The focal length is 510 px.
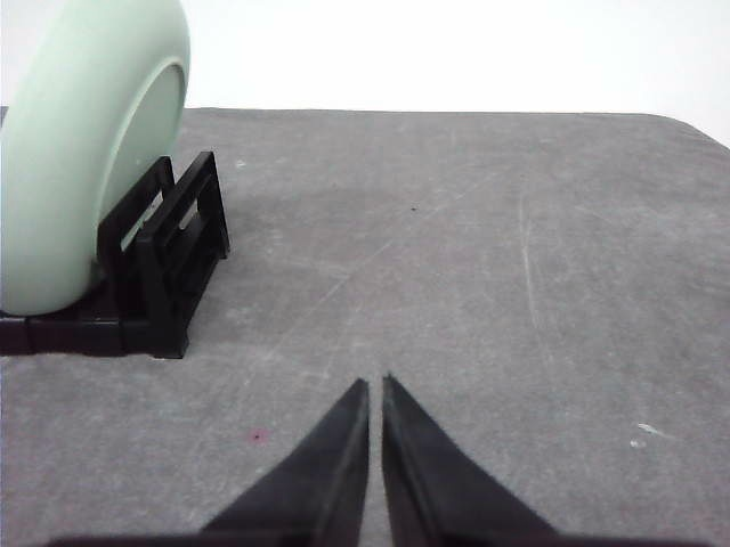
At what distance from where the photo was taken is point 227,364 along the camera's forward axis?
28.9 cm

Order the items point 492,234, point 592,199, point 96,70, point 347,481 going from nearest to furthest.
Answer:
point 347,481 < point 96,70 < point 492,234 < point 592,199

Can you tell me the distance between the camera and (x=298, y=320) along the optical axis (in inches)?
12.64

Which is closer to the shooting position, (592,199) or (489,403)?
(489,403)

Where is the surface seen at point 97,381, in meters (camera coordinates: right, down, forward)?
(-0.147, 0.058, 0.275)

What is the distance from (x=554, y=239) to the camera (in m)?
0.41

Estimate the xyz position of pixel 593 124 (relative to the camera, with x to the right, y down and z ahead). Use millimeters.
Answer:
(279, -189, 663)

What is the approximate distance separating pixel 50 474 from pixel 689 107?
800mm

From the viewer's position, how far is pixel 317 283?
0.35 meters

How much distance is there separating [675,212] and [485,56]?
1.059 feet

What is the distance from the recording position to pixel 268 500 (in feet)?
0.24

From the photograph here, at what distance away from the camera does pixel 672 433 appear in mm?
255

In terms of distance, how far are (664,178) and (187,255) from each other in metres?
0.47

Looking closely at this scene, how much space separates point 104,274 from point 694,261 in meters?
0.40

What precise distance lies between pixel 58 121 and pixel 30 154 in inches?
0.66

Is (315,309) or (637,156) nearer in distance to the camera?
(315,309)

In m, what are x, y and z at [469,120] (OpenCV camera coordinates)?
(0.121, -0.196, 0.665)

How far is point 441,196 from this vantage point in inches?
18.70

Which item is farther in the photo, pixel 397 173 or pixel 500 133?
pixel 500 133

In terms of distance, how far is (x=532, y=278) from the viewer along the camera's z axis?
1.203 ft

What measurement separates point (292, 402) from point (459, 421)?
8.5 cm

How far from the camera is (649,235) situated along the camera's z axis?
422mm

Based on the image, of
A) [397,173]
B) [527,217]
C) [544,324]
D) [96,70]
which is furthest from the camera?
[397,173]
